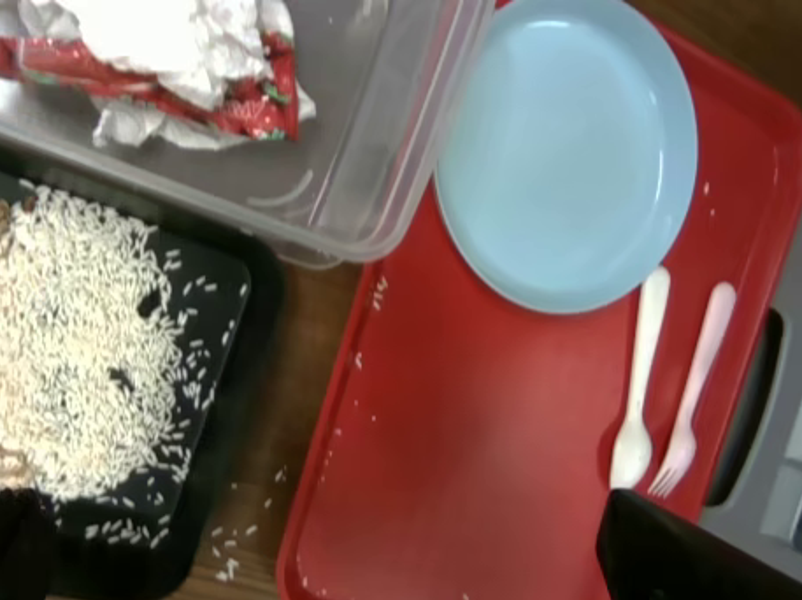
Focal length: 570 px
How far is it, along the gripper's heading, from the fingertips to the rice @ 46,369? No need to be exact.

17 cm

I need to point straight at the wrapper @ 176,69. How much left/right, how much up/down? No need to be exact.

left: 7 cm, up: 6 cm

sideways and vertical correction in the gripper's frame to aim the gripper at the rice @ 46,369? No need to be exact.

left: 14 cm, down: 7 cm

